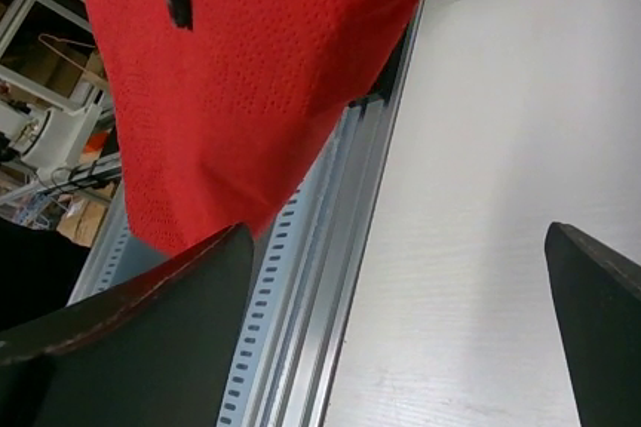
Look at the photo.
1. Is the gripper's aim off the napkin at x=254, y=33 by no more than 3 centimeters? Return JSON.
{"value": false}
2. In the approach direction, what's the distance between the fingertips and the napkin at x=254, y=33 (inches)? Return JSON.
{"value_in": 0.6}
